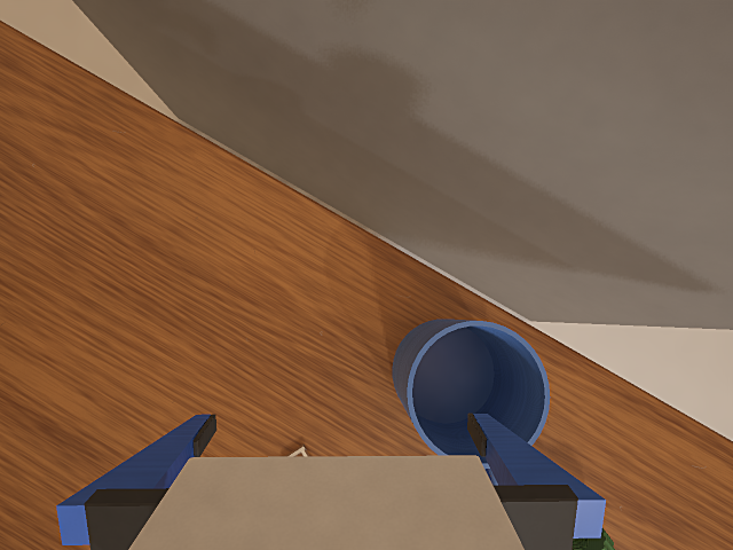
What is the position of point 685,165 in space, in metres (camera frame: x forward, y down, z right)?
(0.316, -0.093, 0.271)

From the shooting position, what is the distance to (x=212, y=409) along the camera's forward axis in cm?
28.9

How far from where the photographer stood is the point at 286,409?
0.291 m

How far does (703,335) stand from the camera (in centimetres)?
113.8

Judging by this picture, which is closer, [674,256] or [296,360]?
[296,360]

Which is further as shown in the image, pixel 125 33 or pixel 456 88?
pixel 125 33

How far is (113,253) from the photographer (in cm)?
29.9

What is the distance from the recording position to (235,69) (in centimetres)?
61.2

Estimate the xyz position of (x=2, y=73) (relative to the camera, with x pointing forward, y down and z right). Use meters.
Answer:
(0.311, -0.168, -0.304)

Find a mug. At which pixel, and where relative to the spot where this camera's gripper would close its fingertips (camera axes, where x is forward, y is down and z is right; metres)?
(470,383), offset (0.140, 0.025, 0.092)

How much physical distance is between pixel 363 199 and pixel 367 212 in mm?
89

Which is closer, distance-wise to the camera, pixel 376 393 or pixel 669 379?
pixel 376 393

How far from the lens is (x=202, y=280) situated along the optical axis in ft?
0.982

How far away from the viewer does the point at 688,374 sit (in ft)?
3.686

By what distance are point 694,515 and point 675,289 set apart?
320 millimetres

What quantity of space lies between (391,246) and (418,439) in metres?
0.154

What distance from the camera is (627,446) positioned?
29.7cm

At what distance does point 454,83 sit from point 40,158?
1.227ft
